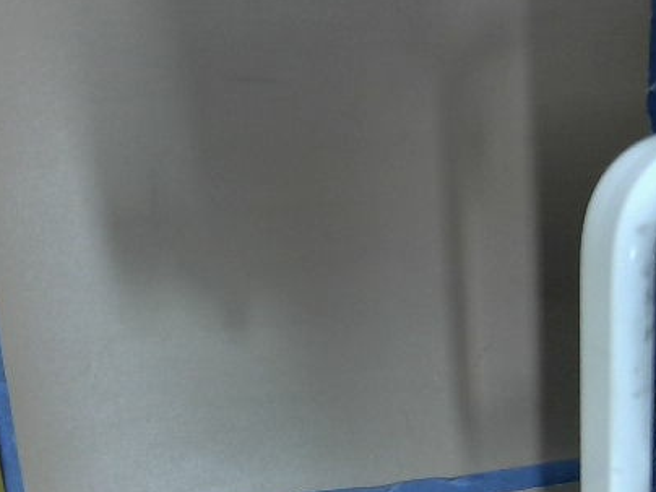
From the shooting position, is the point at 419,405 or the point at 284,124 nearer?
the point at 284,124

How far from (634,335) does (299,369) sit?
0.168 m

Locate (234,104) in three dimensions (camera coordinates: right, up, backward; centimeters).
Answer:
(-3.1, 4.6, -25.2)

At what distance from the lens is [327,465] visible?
279 mm

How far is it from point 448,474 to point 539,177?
0.388 feet

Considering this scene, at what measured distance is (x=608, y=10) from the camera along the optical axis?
0.264m

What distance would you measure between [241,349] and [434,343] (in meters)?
0.071

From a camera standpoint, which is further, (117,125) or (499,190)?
(499,190)

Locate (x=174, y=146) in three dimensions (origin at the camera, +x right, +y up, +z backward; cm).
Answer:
(-5.0, 3.2, -25.2)

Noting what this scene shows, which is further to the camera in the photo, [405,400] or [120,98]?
[405,400]

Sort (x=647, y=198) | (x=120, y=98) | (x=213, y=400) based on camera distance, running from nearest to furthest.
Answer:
(x=647, y=198), (x=120, y=98), (x=213, y=400)

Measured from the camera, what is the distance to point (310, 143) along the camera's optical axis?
25.8 centimetres

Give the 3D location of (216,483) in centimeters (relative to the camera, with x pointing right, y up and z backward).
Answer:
(-4.1, -8.7, -27.4)

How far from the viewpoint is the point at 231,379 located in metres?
0.268

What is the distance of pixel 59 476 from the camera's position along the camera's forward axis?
265 millimetres

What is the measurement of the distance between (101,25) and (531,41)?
0.469ft

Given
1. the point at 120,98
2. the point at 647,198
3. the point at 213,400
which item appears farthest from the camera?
the point at 213,400

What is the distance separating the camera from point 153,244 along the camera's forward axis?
25.6 centimetres

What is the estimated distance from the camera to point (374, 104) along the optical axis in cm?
25.8

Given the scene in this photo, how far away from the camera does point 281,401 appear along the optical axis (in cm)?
27.2

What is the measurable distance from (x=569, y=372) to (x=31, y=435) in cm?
19.8

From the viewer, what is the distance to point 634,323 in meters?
0.116

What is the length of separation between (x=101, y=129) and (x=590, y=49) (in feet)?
0.556
